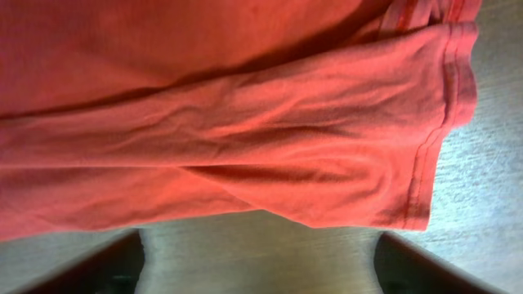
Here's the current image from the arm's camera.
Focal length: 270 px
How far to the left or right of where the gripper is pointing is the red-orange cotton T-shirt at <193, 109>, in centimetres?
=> 4.8cm to the left
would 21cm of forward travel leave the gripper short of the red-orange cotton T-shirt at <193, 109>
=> nope
